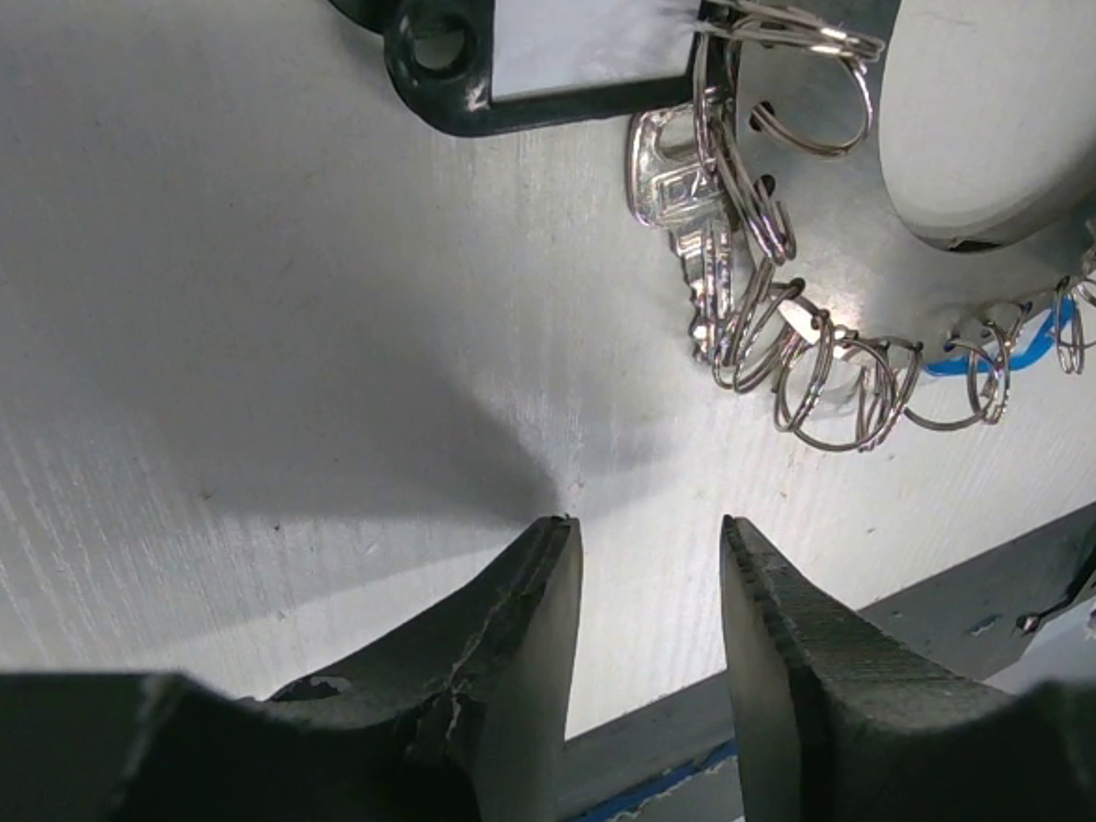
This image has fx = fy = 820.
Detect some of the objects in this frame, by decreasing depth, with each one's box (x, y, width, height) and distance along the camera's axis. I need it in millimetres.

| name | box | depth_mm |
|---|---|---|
| silver metal ring | [966, 319, 50, 106] | 216 |
| silver metal ring | [790, 336, 108, 117] | 192 |
| silver metal ring | [857, 336, 68, 115] | 184 |
| silver metal ring | [712, 259, 91, 134] | 145 |
| silver metal ring | [692, 35, 104, 230] | 132 |

